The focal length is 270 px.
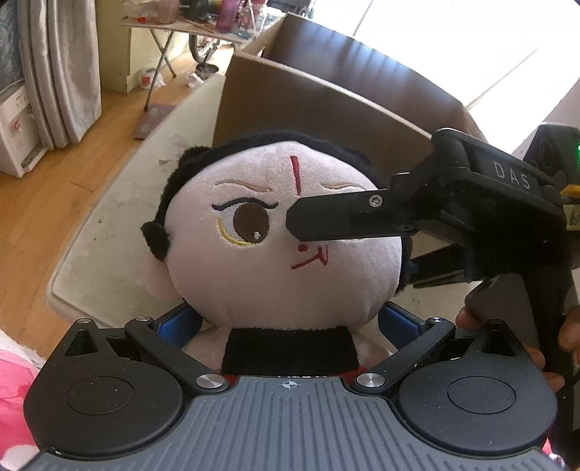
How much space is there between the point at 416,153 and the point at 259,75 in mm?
161

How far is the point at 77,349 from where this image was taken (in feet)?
0.219

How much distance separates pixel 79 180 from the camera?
0.705m

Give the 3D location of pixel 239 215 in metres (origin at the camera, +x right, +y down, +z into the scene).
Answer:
(-0.021, -0.011, 0.116)

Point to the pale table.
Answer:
(120, 225)

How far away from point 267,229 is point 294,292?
0.095ft

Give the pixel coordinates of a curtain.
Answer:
(54, 65)

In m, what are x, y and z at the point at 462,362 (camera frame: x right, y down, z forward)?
(0.050, 0.035, 0.060)

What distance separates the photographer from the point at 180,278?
0.389ft

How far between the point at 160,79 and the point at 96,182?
650 millimetres

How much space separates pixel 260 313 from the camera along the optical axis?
0.368ft

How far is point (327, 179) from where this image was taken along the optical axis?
0.121m

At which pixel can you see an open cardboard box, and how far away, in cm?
(326,105), 21.0 cm

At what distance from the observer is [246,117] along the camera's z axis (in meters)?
0.224

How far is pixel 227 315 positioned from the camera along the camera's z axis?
114mm

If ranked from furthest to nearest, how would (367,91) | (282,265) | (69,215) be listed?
(69,215) > (367,91) > (282,265)

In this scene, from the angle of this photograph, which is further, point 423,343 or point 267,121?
point 267,121

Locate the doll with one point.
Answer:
[283,232]

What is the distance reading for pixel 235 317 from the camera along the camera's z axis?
0.371ft

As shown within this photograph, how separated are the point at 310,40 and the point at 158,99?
37.23 inches

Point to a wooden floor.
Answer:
(47, 202)

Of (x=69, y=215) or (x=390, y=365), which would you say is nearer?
(x=390, y=365)
